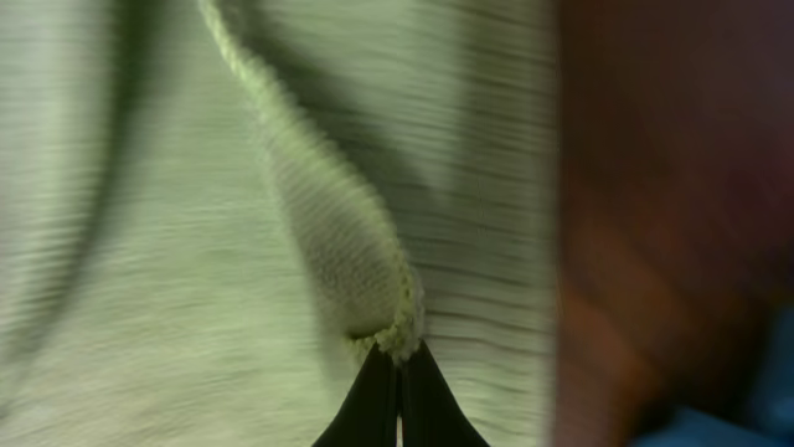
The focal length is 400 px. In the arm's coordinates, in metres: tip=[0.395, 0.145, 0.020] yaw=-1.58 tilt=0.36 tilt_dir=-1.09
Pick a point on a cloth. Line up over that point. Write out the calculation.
Cloth: pixel (180, 322)
Where the gripper would land: (360, 308)
Gap right in the image ≈ -0.052 m
Gap up in the image ≈ 0.001 m
Image right, in the arm's axes = (cos(yaw), sin(yaw)) = (cos(-1.58), sin(-1.58)) = (-0.009, -1.000)
Image up, in the arm's axes = (-sin(yaw), cos(yaw)) = (1.000, -0.009)
Move = gap right × image right + gap up × image up = -0.052 × (-0.009, -1.000) + 0.001 × (1.000, -0.009) = (0.001, 0.052) m
New position = tip + move = (0.395, 0.145) + (0.001, 0.052) = (0.396, 0.197) m
Distance to move = √(0.001² + 0.052²) = 0.052 m
Lined up already (within 0.02 m)? 0.052 ≥ 0.02, so no
